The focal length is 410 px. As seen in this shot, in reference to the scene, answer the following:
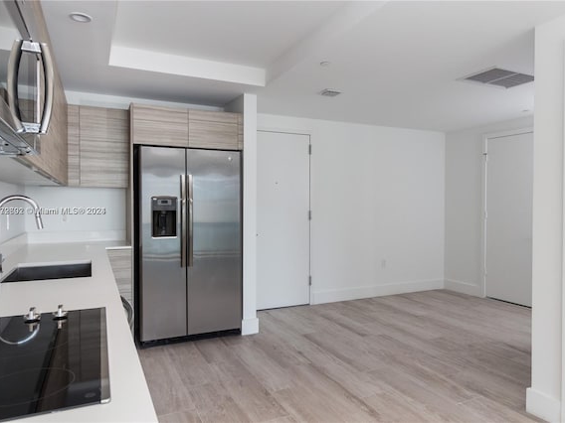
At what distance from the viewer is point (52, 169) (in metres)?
2.52

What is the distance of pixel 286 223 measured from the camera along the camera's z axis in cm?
523

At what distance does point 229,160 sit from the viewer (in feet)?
13.3

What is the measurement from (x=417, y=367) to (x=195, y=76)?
3.05 metres

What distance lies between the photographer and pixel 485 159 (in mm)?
5604

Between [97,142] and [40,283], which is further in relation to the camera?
[97,142]

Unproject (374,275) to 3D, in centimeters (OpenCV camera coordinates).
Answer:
(132, 92, 582)

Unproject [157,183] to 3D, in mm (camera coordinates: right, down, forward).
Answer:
(-1144, -260, 3800)

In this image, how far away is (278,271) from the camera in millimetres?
5157

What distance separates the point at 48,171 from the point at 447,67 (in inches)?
114

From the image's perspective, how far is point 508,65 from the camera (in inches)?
122

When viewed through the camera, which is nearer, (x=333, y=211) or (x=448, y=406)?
(x=448, y=406)

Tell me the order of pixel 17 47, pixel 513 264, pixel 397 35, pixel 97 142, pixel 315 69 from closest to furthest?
pixel 17 47, pixel 397 35, pixel 315 69, pixel 97 142, pixel 513 264

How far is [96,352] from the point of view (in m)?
1.12

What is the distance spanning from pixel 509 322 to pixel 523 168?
2.00 m

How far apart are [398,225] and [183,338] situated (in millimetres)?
3510

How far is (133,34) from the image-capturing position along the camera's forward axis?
3038 millimetres

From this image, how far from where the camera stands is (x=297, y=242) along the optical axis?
5.29 meters

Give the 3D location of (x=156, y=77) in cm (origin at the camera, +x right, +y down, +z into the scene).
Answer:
(-109, -116, 358)

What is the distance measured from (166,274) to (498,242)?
14.2ft

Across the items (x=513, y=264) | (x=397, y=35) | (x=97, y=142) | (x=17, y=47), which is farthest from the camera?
(x=513, y=264)

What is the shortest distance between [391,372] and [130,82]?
3.34m

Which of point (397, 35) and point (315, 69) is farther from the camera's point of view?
point (315, 69)
